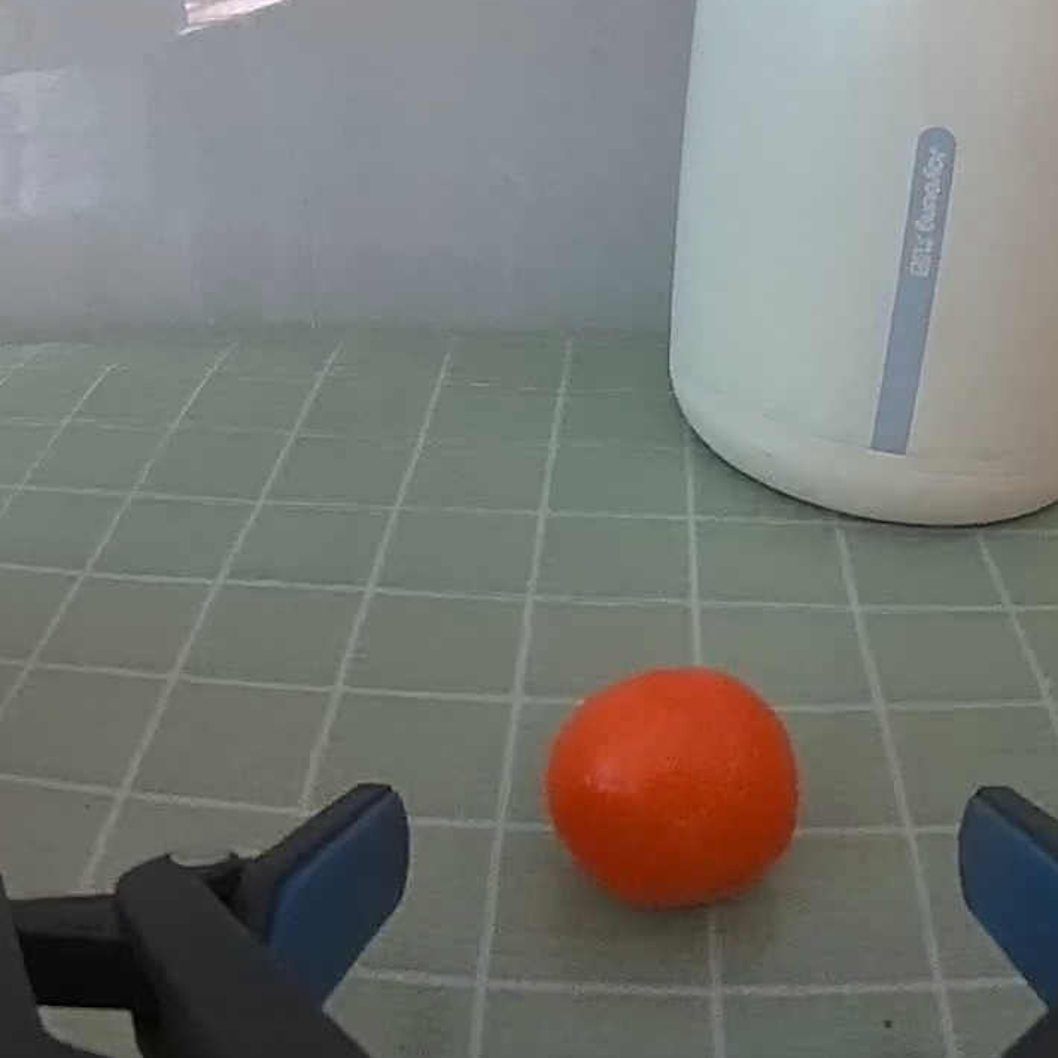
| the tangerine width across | 3.8 centimeters |
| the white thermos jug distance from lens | 21.3 centimeters |
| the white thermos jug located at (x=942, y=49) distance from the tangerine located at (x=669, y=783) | 15.9 centimeters |
